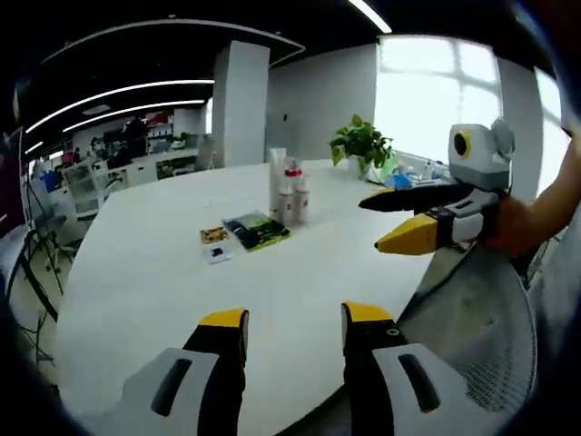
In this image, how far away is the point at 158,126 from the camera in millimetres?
4265

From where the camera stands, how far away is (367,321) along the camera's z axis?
0.084 metres

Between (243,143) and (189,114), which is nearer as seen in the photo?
(243,143)

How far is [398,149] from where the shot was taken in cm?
202.7

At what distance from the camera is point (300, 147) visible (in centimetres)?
311.7

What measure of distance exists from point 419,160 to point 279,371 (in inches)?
91.56

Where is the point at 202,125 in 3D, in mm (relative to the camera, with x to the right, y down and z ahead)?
(-2861, -2891, 5050)

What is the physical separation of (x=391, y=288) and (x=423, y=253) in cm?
19.3

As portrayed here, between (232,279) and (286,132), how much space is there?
339.6cm

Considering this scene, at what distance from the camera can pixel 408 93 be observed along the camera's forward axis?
167.5cm

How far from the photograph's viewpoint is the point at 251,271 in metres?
0.318

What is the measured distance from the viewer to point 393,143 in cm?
204.6

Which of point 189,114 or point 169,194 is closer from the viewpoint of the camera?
point 169,194

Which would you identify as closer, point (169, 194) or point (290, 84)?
point (169, 194)

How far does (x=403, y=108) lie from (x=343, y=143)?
157.6 cm

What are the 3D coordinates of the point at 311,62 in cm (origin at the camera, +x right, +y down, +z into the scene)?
(29.6, -262.5, 245.1)

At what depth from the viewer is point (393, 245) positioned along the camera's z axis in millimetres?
131

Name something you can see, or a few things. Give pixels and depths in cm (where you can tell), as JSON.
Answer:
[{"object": "white table", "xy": [163, 273], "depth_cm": 27.9}, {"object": "dark green flat packet", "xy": [258, 230], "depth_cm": 44.2}, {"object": "potted plant", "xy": [361, 143], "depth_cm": 98.8}, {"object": "grey mesh chair", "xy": [481, 318]}, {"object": "small gold sachet", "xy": [215, 233], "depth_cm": 42.0}]
